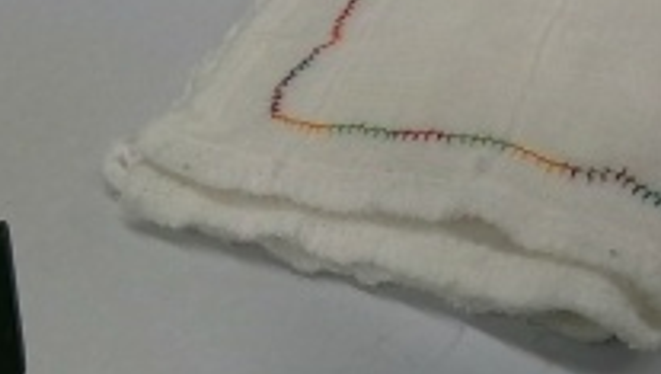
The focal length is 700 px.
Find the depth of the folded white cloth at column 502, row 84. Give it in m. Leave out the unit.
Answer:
0.18
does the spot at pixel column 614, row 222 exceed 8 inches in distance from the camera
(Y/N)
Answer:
N
